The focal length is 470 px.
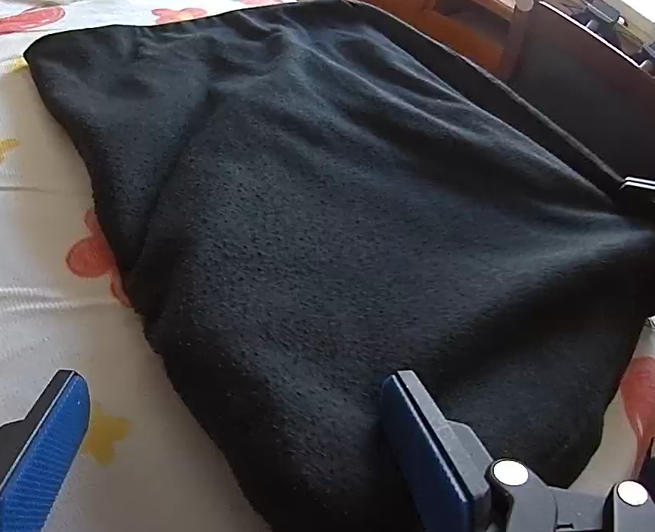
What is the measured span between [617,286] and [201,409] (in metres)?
0.159

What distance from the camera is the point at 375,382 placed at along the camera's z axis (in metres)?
0.123

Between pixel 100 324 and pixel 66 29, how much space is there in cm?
25.1

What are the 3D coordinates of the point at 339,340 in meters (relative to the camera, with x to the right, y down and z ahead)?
(0.004, 0.021, 0.130)

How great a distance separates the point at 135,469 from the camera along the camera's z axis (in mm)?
114

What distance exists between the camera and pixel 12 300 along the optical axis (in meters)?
0.132

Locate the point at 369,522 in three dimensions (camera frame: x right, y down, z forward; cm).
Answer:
(1.2, 6.0, 9.8)

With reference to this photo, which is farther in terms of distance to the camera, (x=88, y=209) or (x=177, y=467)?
(x=88, y=209)

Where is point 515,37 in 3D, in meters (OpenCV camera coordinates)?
(0.306, -0.343, 0.621)

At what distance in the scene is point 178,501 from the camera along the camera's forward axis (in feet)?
0.369

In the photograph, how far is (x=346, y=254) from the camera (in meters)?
0.152

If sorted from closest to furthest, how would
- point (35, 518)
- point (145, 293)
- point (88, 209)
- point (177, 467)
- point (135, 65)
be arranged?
point (35, 518)
point (177, 467)
point (145, 293)
point (88, 209)
point (135, 65)

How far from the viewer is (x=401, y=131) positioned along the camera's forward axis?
7.86 inches

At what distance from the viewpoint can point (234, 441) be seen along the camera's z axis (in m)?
0.114

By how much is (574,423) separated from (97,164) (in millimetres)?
202

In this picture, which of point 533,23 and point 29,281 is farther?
point 533,23

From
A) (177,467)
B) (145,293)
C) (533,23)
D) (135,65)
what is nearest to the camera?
(177,467)

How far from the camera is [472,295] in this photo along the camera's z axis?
14.7cm

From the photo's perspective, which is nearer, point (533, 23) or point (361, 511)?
point (361, 511)

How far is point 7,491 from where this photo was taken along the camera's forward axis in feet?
0.195

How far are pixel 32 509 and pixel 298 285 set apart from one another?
9.5 cm

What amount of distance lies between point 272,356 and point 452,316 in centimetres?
5.7

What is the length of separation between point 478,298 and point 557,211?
0.239ft
